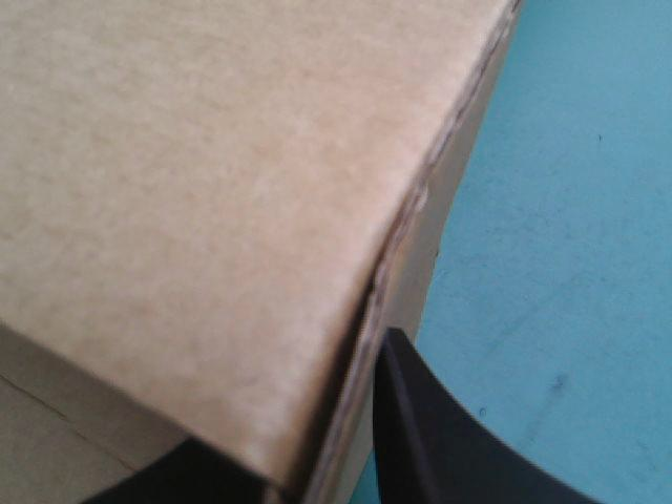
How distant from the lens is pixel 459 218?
260mm

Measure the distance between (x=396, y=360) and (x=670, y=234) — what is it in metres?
0.216

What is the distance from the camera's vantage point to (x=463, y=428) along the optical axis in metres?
0.078

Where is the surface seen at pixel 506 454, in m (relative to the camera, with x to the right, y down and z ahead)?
(0.024, 0.031, 0.072)

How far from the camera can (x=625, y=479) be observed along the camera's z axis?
0.208m

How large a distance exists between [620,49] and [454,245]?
0.532ft

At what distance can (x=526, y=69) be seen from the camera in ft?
0.986

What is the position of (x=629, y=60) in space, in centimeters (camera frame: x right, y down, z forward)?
(16.9, -9.6, 30.0)

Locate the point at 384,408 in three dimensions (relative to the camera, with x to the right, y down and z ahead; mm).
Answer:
(9, 33, 96)

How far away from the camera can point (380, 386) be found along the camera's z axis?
99 mm

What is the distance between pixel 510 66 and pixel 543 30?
1.38 inches

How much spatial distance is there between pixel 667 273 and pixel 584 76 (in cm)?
12.0

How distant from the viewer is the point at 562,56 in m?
0.304

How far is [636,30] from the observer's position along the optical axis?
0.309 m

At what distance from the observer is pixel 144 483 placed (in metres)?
0.062

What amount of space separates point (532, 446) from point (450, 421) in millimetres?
161

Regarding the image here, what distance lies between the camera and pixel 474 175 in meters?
0.271
